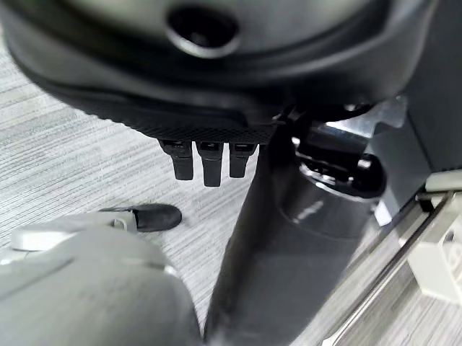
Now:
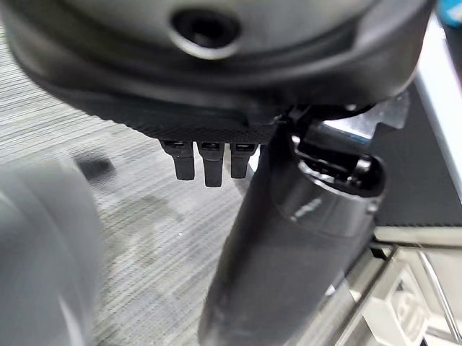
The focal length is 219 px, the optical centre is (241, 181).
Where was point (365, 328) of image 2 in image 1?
[411, 279]
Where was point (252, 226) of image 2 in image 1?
on the gripper
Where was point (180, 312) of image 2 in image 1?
hidden
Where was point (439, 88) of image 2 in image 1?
out of view
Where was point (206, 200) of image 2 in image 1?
hidden
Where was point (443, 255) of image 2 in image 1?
out of view
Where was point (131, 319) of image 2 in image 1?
[211, 228]
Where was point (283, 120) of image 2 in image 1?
on the gripper
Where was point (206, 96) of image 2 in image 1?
on the gripper
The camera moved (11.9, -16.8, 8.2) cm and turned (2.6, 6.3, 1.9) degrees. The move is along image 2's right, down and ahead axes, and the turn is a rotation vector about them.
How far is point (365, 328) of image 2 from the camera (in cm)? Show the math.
Same point in image 1: (411, 279)
Lens distortion: small
Without the rotation = (411, 279) rotated by (-2.6, -6.3, -1.9) degrees = (381, 278)
Parallax in y = 278 - 328 = -50 px
Pixels from centre = 278 - 181 = 97 px
Depth = (focal length * move down - pixels from centre * move ahead) / parallax = (219 * (-16.8) - 97 * 8.2) / (-50) = (-3679.2 - 795.4) / (-50) = -4474.6 / (-50) = 89.5 cm
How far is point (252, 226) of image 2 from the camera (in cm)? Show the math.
Same point in image 1: it moves with the camera, so can't triangulate
Depth ≈ 6.9 cm
